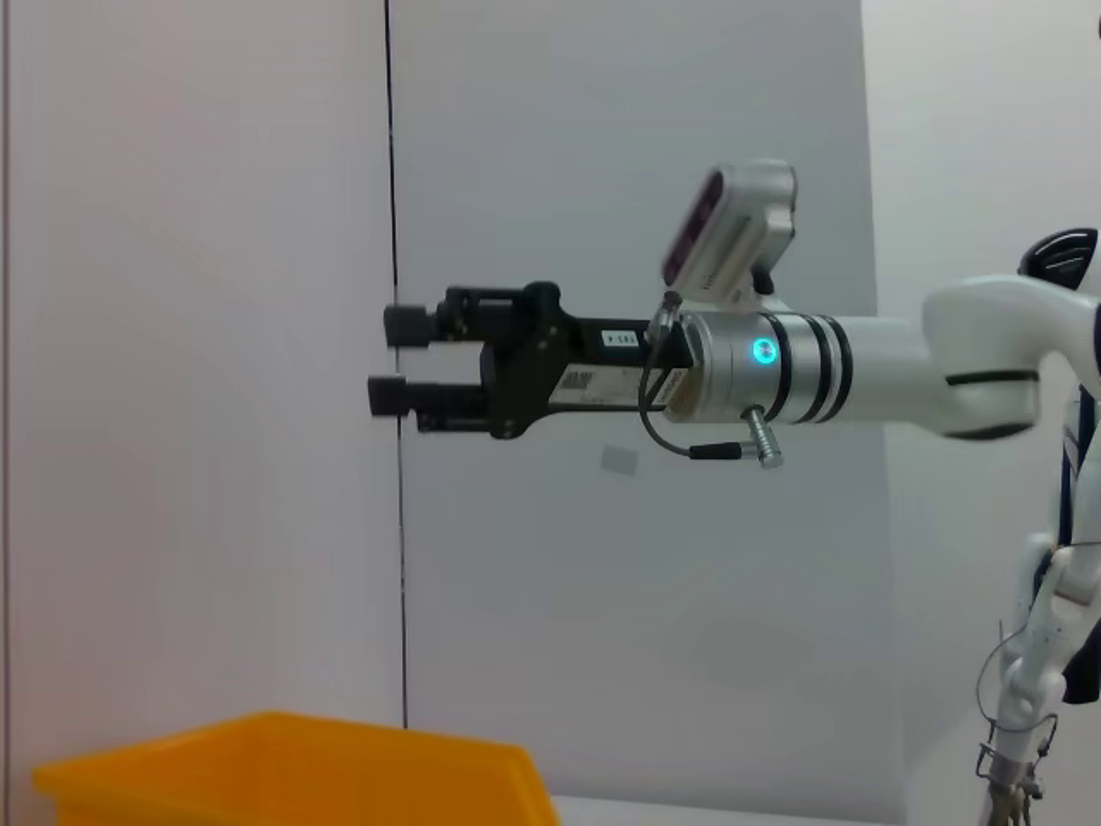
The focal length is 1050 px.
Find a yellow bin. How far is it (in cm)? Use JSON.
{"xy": [265, 770], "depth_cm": 57.3}
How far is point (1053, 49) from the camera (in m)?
2.196
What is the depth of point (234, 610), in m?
0.694
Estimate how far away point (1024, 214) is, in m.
2.187
